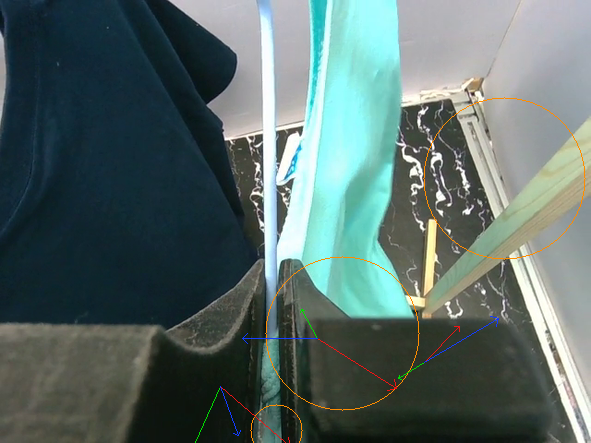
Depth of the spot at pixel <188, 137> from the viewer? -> 39.0 cm.
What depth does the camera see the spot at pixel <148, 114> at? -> 33.0 cm.
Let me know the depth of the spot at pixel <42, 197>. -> 24.5 cm.
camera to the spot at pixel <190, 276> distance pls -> 44.0 cm.
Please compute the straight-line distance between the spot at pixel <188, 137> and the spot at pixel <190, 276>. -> 16.4 cm.
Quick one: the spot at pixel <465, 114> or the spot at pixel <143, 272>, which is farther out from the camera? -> The spot at pixel <465, 114>.
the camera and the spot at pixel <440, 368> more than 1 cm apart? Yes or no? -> Yes.
